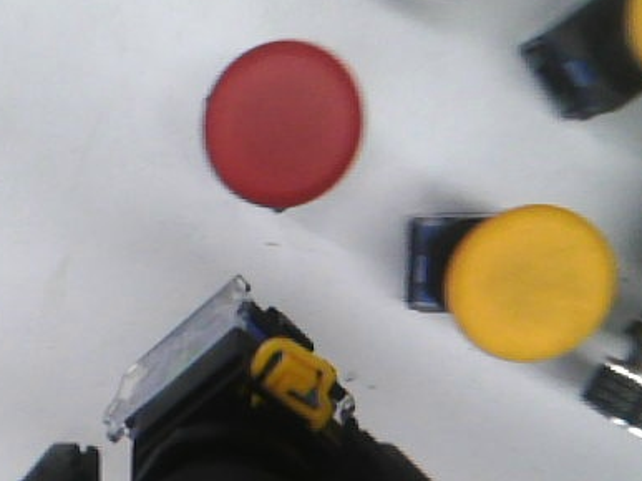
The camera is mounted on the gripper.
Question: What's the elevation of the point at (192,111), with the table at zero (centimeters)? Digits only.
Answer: 0.0

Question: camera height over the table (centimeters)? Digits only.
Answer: 27.2

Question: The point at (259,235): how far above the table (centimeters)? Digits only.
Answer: 0.0

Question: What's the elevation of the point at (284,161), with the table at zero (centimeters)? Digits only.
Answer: 7.5

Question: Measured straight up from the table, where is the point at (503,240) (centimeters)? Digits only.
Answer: 7.2

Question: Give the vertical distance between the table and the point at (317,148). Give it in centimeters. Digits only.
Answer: 7.5

